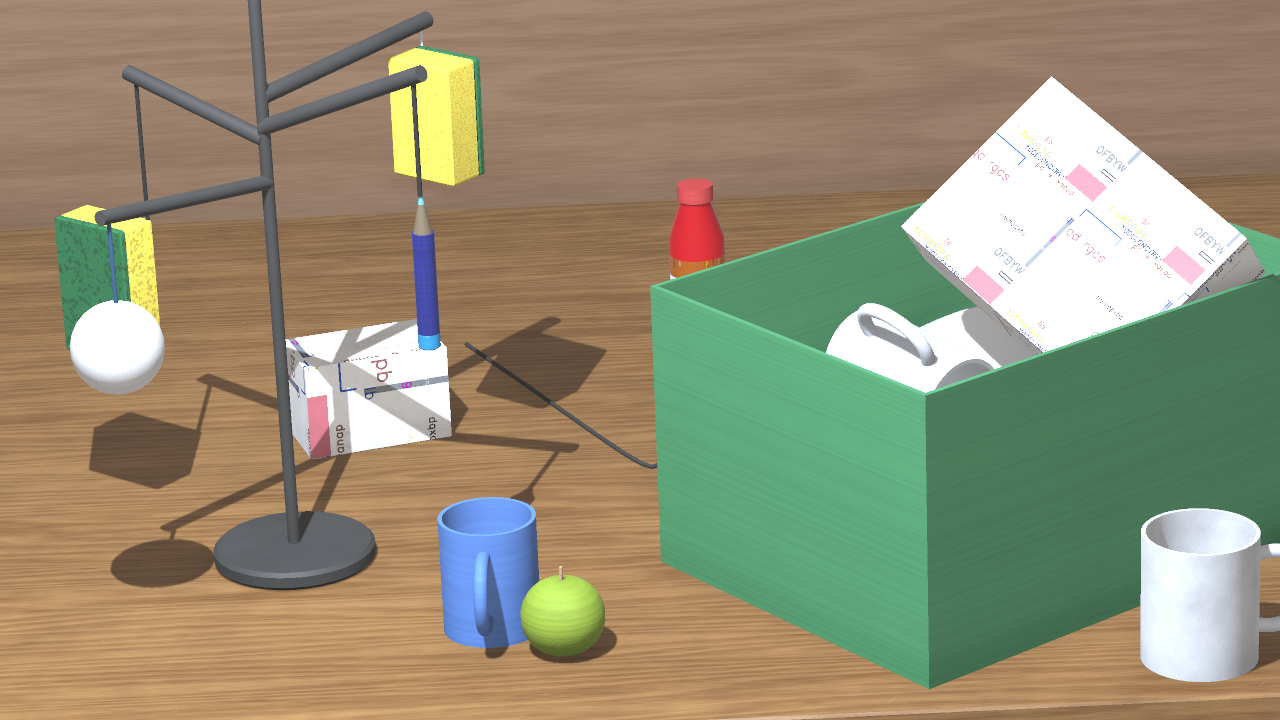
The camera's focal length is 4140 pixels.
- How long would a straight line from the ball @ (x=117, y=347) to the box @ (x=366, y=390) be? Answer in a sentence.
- It comes to 0.44 meters.
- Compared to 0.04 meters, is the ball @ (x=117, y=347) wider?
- Yes
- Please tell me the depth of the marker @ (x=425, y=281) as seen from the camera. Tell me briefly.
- Estimated at 2.95 meters.
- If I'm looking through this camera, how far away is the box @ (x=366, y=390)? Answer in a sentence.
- It's about 3.31 meters away.
